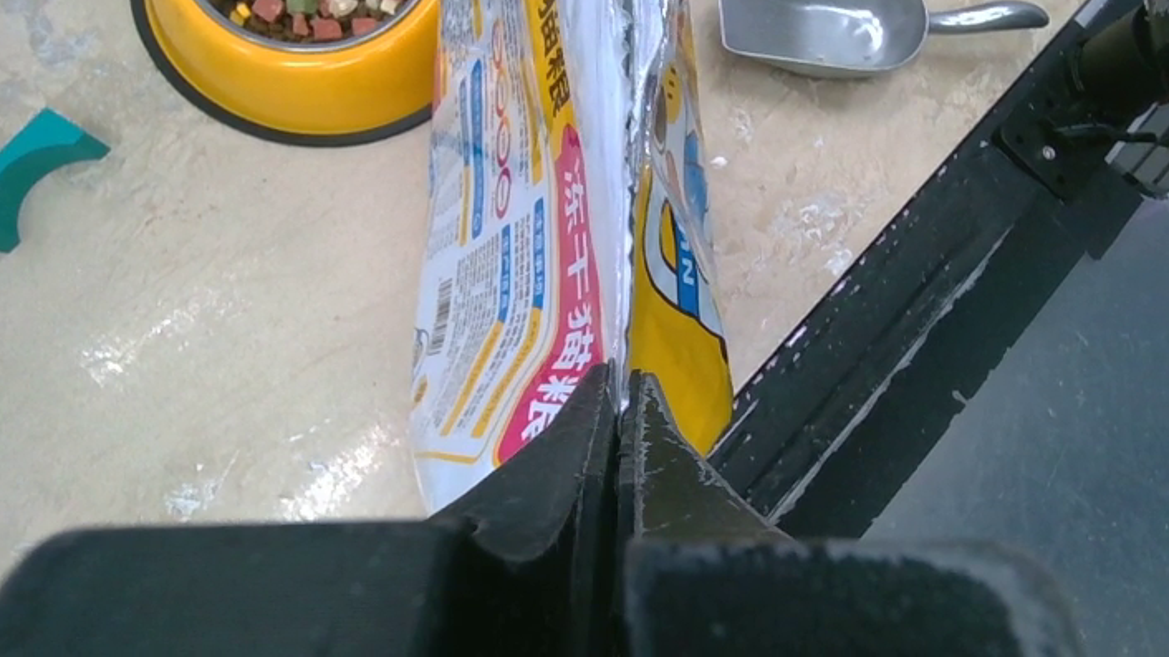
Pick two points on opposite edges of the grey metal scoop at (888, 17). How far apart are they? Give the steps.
Real span ≈ 22.5 cm
Edge pixels: (721, 17), (1047, 17)
Span in pixels = 1047 - 721 = 326 px
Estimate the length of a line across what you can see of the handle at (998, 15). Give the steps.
Real span ≈ 8.1 cm
Edge pixels: (929, 21), (1046, 12)
Span in pixels = √((1046 - 929)² + (21 - 12)²) = 117 px
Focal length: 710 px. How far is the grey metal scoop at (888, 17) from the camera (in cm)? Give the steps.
Distance from the camera = focal length · real span / span in pixels = 710 · 22.5 / 326 = 49.0 cm
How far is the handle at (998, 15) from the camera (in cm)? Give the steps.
Distance from the camera = focal length · real span / span in pixels = 710 · 8.1 / 117 = 49.2 cm
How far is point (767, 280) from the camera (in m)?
0.45
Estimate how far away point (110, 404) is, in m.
0.37
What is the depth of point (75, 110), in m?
0.40
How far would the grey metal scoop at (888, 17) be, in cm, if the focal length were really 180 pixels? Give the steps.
Distance from the camera = focal length · real span / span in pixels = 180 · 22.5 / 326 = 12.4 cm
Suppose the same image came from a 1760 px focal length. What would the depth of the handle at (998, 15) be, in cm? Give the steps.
Distance from the camera = focal length · real span / span in pixels = 1760 · 8.1 / 117 = 121.8 cm
